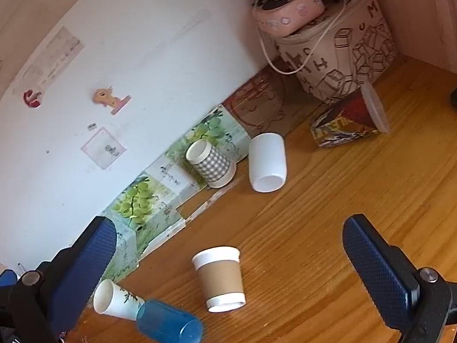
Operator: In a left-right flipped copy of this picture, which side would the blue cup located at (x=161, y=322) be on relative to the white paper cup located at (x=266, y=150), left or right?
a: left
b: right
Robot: b
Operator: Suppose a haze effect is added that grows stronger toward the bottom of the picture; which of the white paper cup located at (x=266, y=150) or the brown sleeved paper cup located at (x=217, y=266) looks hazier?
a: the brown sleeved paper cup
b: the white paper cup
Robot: a
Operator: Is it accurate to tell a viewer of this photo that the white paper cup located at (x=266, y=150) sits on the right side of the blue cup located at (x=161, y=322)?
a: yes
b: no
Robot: a
